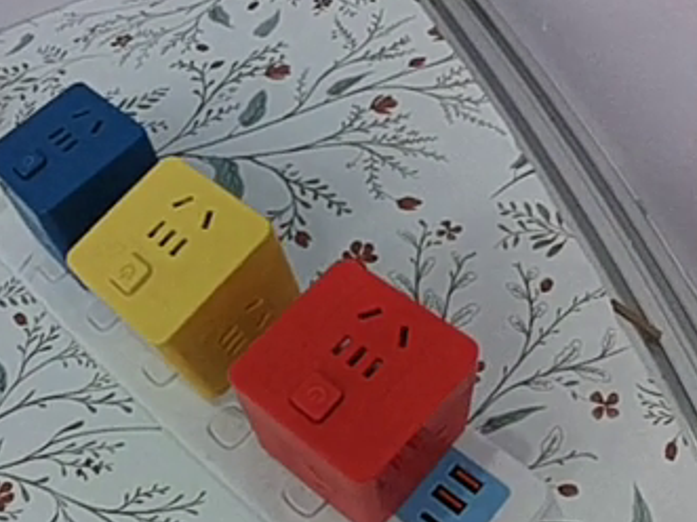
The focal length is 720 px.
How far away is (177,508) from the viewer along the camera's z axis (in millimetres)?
286

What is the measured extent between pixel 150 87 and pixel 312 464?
0.998 feet

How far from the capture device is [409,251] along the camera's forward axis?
0.347 metres

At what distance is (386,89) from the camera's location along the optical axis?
1.356 feet

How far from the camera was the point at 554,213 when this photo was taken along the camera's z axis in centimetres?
35.1

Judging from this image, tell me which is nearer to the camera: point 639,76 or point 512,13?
point 639,76

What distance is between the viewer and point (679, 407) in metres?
0.310

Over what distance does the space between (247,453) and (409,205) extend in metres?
0.157

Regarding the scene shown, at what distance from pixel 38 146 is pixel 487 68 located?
0.921ft

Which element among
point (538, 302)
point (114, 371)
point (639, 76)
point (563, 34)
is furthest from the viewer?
point (563, 34)

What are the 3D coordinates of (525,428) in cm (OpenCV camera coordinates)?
(7.5, 7.0, 29.1)

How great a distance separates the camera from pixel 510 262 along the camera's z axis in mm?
338

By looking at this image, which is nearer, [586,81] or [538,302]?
[538,302]

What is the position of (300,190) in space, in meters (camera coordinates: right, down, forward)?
(-0.025, -0.037, 0.376)

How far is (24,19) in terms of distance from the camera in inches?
20.01

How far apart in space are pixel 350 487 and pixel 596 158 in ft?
0.901

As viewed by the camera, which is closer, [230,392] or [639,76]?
[230,392]

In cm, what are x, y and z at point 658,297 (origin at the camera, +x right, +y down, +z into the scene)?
(15.8, 1.8, 34.3)

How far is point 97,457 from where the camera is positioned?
0.301 metres

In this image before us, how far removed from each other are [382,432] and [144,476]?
0.140 meters

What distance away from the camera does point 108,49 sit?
1.539 ft

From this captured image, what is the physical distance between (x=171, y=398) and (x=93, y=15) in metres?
0.345

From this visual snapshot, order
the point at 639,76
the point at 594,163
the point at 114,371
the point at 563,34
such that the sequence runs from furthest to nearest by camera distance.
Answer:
the point at 563,34 > the point at 594,163 > the point at 639,76 > the point at 114,371
